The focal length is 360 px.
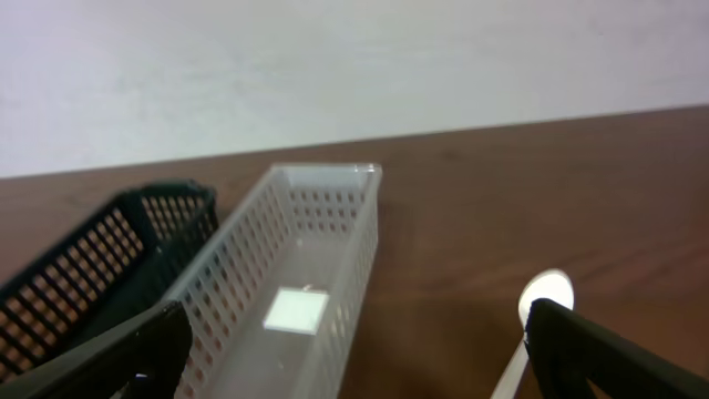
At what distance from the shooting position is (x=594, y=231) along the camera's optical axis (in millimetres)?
368

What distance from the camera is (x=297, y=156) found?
601 millimetres

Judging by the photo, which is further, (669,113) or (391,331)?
(669,113)

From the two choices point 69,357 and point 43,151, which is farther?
point 43,151

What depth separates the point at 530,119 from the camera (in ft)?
1.94

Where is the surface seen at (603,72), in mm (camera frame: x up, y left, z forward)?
(190, -382, 539)

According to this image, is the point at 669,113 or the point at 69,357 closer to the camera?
the point at 69,357

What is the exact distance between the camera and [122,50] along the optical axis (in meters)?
0.54

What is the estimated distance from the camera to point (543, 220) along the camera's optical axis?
0.39m

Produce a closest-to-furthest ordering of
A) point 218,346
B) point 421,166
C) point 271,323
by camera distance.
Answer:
1. point 218,346
2. point 271,323
3. point 421,166

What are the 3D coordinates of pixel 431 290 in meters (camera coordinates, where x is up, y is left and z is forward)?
(-0.087, -0.075, 0.335)

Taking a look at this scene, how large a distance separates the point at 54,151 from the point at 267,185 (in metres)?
0.56

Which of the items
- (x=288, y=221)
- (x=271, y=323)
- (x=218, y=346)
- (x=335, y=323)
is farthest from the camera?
(x=288, y=221)

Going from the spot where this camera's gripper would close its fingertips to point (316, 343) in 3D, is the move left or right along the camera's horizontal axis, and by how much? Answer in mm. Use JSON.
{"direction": "left", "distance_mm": 21}

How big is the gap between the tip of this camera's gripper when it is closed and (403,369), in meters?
0.21

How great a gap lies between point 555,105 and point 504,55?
127 millimetres

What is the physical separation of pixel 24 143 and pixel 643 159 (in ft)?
3.29

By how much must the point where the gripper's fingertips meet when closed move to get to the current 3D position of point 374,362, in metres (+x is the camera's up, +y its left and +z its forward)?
(-0.096, -0.019, 0.190)

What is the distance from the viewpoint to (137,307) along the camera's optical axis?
0.28 meters

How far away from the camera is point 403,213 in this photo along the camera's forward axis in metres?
0.44

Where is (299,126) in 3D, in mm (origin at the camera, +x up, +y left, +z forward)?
(120, 87, 611)

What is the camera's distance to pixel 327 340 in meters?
0.23

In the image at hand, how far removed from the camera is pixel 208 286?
0.28 meters

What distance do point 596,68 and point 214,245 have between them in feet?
1.93

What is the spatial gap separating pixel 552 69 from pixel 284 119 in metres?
0.42

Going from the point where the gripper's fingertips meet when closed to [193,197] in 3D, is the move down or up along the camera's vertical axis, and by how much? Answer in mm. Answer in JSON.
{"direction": "up", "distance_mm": 35}

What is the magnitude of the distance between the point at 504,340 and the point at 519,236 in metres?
0.13
